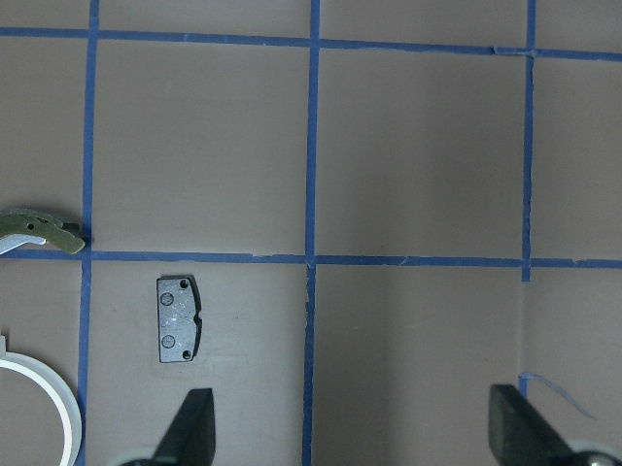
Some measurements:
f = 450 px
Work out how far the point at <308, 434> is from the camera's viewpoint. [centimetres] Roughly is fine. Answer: 49 cm
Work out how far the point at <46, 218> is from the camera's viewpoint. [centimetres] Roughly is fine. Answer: 45 cm
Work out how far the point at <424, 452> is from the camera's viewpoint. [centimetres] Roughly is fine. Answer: 50 cm
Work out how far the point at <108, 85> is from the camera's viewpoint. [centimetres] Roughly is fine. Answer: 48 cm
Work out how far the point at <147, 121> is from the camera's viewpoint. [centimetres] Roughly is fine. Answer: 49 cm
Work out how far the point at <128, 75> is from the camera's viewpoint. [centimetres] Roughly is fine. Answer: 49 cm
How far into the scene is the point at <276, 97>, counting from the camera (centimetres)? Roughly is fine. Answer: 49 cm
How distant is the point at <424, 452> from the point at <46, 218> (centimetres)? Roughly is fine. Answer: 47 cm
